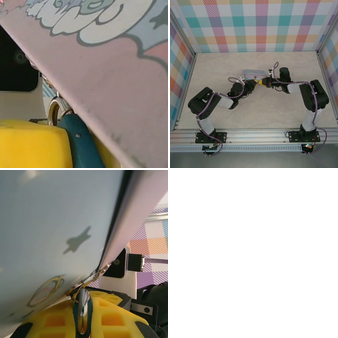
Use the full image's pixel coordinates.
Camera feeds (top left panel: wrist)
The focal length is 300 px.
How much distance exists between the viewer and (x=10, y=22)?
128 mm

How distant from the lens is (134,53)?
0.207 feet

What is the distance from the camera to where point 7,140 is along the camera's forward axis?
0.340 feet

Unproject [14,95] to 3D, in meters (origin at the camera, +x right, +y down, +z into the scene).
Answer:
(-0.042, 0.007, 0.183)

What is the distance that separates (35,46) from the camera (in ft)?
0.313

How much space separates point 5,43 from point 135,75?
13.4 cm

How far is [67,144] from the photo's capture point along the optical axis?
9.9cm

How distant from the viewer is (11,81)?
181 mm

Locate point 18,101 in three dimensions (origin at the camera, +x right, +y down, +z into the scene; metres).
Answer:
(-0.040, 0.011, 0.184)

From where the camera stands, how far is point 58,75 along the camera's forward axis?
7.7 cm

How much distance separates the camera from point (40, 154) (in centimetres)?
9.8

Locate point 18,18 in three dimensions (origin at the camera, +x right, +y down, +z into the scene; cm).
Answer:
(-2.6, -2.7, 12.4)

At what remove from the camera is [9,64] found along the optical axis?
181 millimetres
